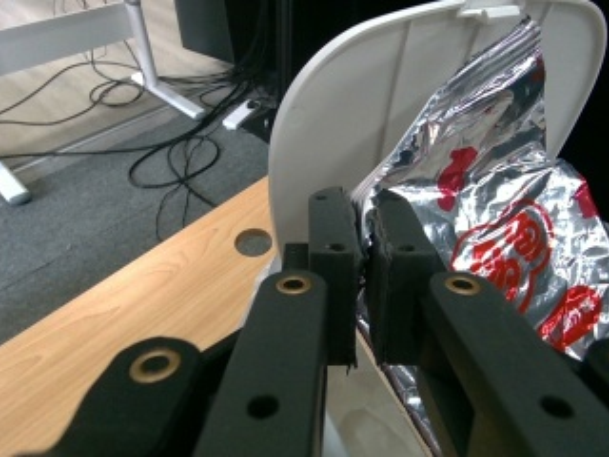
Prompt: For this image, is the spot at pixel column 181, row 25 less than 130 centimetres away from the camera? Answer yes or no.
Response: No.

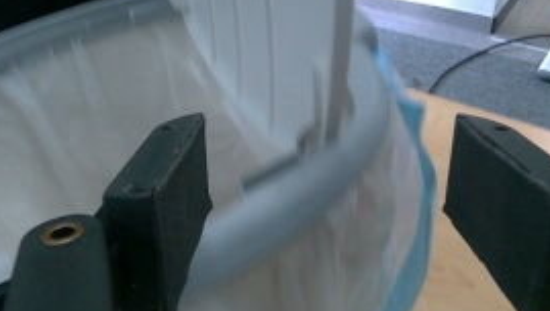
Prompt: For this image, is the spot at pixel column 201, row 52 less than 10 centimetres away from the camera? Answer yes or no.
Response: No.

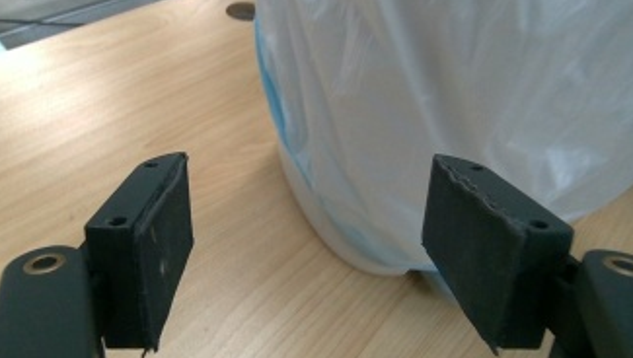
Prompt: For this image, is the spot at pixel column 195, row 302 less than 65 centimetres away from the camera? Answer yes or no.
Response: Yes.

